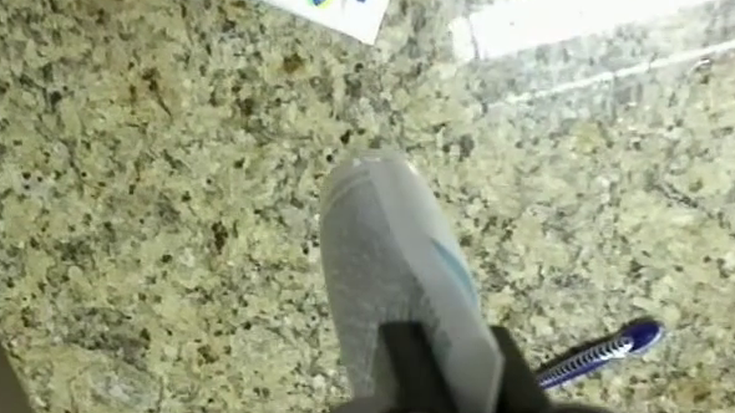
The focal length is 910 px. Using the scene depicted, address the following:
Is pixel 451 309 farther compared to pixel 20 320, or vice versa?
pixel 20 320

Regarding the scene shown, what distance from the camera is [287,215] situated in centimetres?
53.4

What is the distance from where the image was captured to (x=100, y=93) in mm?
501

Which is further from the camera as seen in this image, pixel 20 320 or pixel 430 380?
pixel 20 320

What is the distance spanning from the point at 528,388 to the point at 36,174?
43.7cm

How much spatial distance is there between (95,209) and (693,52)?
34.3cm

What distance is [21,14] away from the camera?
0.48m

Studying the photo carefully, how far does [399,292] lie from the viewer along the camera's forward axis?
0.570 ft

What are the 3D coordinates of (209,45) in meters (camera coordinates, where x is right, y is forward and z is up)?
(-0.085, 0.495, 0.086)

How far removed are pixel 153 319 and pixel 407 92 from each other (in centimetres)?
20.7

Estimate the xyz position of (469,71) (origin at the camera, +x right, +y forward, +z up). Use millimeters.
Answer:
(54, 510, 73)

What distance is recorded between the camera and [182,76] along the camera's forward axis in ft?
1.64

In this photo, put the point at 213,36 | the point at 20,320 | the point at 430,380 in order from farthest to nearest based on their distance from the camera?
1. the point at 20,320
2. the point at 213,36
3. the point at 430,380

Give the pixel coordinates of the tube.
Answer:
(393, 246)

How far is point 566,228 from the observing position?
1.797ft

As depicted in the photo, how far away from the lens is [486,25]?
1.643ft

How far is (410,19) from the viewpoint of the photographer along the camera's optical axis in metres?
0.50

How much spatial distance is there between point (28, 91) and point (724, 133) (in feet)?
1.27
